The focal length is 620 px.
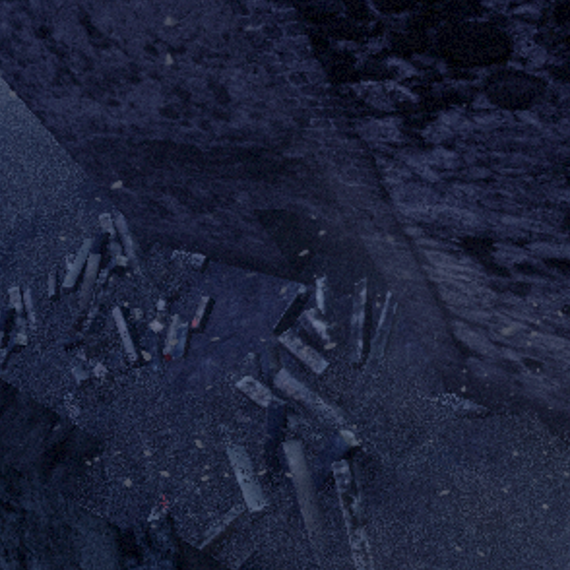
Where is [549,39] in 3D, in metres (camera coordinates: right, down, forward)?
(0.98, -0.92, 2.35)

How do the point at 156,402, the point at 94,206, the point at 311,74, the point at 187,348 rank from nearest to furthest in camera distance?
the point at 311,74, the point at 156,402, the point at 187,348, the point at 94,206

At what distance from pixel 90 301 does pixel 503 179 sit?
7.38 metres

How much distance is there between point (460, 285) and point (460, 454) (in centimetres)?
194

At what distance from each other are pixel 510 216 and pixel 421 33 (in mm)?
1113

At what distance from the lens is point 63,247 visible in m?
10.7

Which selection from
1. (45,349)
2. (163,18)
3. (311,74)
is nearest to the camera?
(311,74)

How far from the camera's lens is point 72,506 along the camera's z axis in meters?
3.38

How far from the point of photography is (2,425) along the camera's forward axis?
6128 millimetres

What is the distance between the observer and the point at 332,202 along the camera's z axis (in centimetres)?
584

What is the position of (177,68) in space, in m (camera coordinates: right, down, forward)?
(-0.96, -1.90, 5.41)

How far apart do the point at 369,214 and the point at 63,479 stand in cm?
474

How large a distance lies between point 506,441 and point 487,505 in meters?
0.54

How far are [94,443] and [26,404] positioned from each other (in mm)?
1044

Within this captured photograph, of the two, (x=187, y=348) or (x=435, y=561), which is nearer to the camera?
(x=435, y=561)

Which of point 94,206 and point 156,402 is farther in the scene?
point 94,206

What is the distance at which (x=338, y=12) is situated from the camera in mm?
2847

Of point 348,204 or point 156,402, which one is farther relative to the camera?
point 156,402

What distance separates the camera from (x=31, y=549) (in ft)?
9.45

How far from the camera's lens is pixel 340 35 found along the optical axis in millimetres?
2958

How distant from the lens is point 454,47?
8.62 ft

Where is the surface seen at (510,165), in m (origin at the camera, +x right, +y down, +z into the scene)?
(1.07, -0.57, 2.99)

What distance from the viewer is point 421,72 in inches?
112
